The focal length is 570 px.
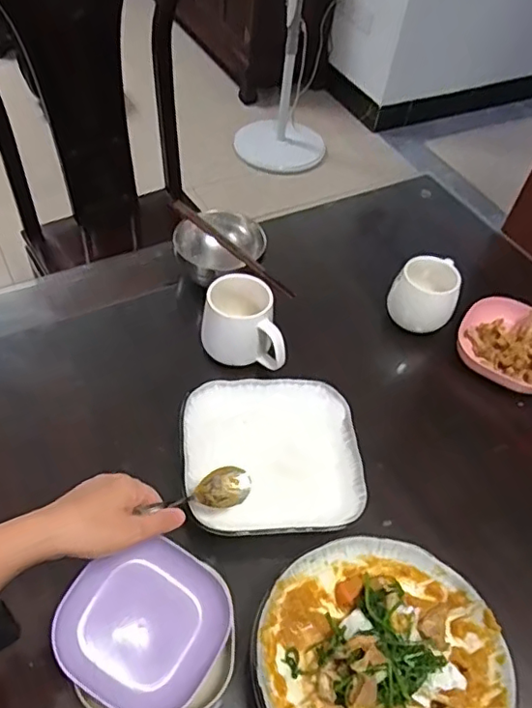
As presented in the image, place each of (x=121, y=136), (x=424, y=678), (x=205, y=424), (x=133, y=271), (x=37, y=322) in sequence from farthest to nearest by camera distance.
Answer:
(x=121, y=136) → (x=133, y=271) → (x=37, y=322) → (x=205, y=424) → (x=424, y=678)

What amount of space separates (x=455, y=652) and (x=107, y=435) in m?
0.448

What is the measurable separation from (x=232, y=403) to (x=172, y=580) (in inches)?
9.19

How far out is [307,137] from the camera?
2725mm

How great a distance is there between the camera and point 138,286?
0.844 m

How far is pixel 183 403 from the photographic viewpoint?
0.658 metres

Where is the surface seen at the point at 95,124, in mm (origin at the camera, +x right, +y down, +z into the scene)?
(-432, -570, 1482)

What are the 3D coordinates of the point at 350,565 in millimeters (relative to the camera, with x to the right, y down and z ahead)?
(84, 213, 560)

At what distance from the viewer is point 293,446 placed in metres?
0.656

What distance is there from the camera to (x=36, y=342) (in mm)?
749

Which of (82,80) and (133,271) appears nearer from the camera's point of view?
(133,271)

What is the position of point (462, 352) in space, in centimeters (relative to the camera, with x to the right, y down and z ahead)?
(26.1, 0.1, 78.8)

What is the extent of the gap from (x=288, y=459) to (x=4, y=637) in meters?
0.343

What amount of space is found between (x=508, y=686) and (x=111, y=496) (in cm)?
37.9

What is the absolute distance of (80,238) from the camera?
1567 mm

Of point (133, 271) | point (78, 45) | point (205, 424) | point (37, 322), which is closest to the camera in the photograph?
point (205, 424)

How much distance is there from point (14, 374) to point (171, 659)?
16.00 inches

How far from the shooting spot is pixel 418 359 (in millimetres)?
877

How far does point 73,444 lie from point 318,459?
29.8 centimetres

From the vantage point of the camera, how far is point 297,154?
2705 millimetres

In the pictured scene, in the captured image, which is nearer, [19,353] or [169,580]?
[169,580]

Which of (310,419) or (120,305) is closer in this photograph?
(310,419)

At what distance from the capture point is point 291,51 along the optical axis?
2452mm
